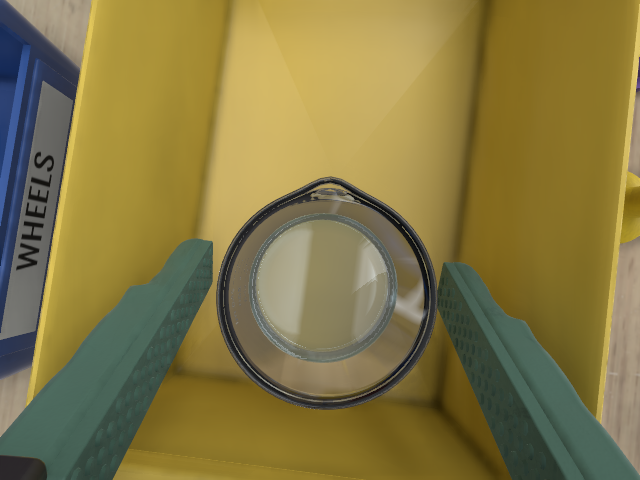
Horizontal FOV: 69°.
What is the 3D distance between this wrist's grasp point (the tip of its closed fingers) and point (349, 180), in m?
0.090

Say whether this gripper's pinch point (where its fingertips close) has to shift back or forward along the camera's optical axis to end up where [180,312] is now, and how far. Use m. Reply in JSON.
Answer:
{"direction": "back", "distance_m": 0.041}

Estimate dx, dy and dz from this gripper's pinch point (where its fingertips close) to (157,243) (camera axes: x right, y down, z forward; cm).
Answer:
(-6.9, -1.0, 2.4)

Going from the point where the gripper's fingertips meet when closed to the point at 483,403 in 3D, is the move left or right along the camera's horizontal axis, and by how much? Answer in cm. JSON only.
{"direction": "right", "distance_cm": 3.9}

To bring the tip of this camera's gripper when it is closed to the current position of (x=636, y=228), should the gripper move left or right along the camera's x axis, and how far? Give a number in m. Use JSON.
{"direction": "right", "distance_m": 0.160}

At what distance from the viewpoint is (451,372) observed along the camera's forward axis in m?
0.231

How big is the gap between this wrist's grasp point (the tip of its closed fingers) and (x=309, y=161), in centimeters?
9.5

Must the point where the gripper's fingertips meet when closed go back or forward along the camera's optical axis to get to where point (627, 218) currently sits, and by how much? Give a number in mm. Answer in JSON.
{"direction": "forward", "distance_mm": 66}

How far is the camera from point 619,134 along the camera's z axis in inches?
5.02

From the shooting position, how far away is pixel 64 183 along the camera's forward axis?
12.3 cm

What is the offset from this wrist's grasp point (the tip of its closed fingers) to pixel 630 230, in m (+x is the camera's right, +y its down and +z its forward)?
(0.157, -0.016, 0.071)

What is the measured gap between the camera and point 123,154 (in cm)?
15.1

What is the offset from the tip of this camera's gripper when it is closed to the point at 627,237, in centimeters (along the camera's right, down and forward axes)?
(15.7, -1.3, 7.5)

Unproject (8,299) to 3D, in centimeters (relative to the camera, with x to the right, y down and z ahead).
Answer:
(-12.4, 2.4, 18.6)

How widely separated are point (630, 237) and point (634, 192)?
3.2 cm

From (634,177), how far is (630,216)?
27 millimetres

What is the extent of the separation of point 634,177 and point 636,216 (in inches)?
1.11

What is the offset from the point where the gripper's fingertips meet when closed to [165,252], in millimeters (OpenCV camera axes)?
(-69, -6, 35)

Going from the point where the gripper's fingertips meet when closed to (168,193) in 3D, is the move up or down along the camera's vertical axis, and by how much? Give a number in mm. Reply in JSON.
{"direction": "up", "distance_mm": 31}

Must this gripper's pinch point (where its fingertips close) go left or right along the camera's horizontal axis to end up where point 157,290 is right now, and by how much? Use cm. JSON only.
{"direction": "left", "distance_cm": 4.6}
